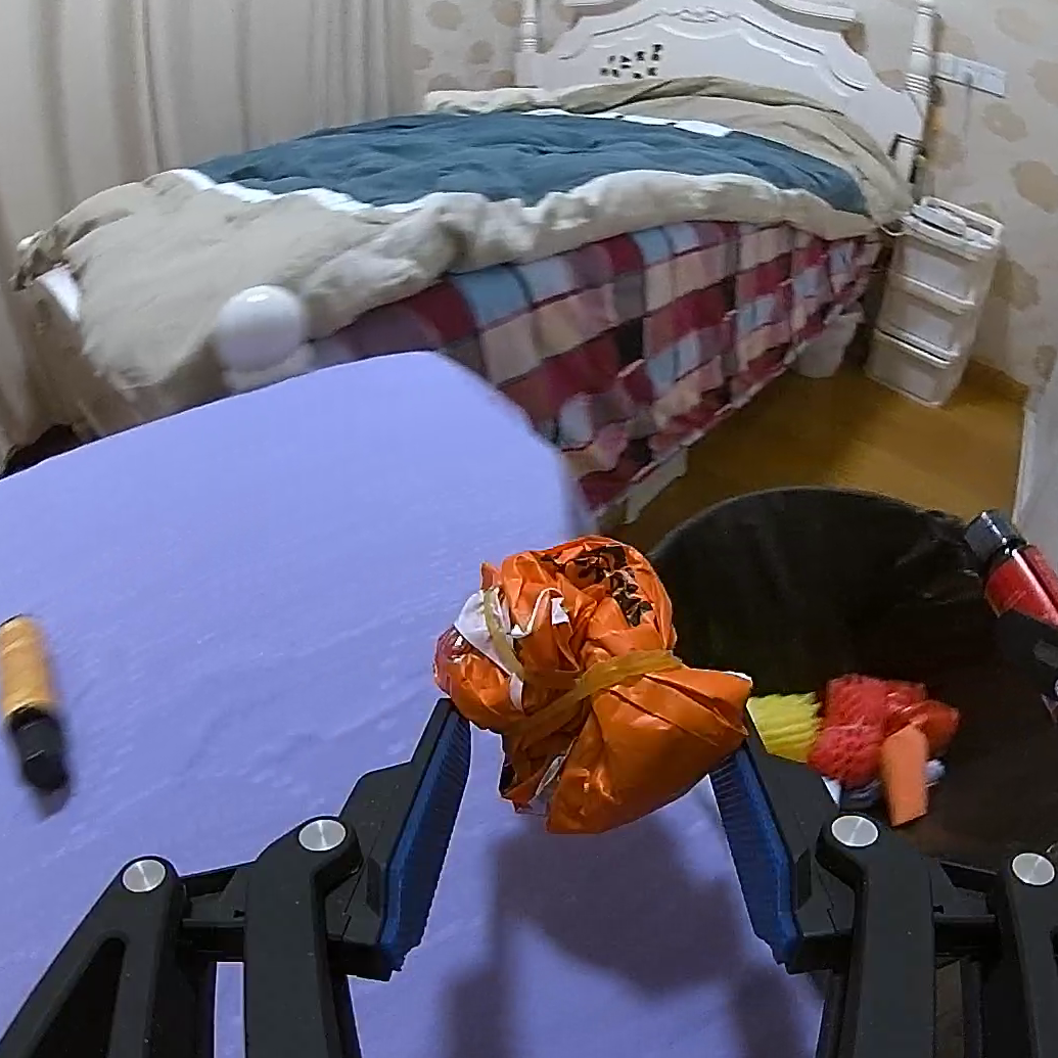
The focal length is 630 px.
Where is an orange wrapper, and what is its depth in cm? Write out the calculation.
Position in the image: (563, 662)
Endpoints: (482, 568), (676, 797)
Apparent size = √((676 − 482)² + (797 − 568)²) = 300 px
Physical size ≈ 5.3 cm
Distance = focal length × physical size ÷ apparent size = 630 × 5.3 ÷ 300 = 11.1 cm
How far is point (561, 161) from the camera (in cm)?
65.6
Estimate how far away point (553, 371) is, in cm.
60.8
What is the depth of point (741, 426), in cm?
145.5
